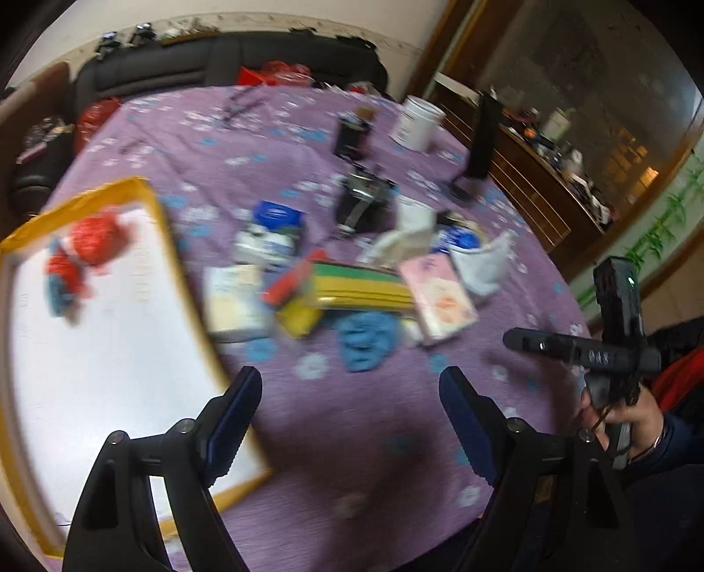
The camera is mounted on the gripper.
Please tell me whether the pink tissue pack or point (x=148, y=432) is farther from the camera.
the pink tissue pack
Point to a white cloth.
(x=484, y=263)
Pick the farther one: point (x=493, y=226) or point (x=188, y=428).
point (x=493, y=226)
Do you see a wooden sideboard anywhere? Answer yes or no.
yes
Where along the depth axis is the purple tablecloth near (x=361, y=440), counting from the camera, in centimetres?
19.1 centimetres
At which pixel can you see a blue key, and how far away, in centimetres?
not in this picture
